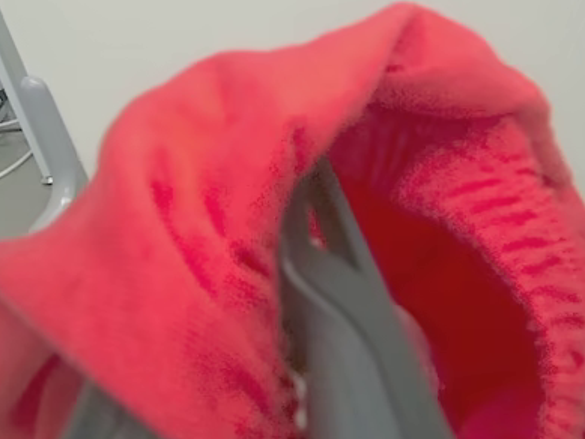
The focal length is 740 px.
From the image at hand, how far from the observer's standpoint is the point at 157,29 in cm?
75.6

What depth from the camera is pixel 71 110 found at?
0.886 meters

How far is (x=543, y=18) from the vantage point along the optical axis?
0.604m

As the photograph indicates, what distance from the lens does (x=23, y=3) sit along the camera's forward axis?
799mm
